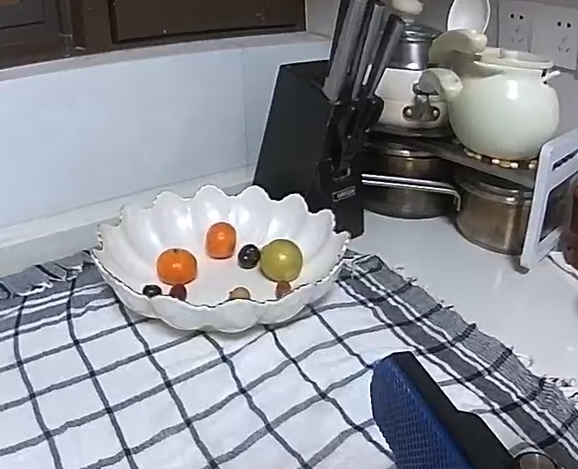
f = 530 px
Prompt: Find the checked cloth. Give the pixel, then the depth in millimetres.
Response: (127,446), 384 millimetres

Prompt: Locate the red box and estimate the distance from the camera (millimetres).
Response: The camera can't see the red box from here.

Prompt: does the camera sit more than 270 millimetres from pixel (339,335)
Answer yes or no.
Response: yes

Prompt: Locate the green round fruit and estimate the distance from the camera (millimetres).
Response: (281,260), 595 millimetres

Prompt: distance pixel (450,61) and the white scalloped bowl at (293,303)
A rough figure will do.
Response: Around 405 millimetres.

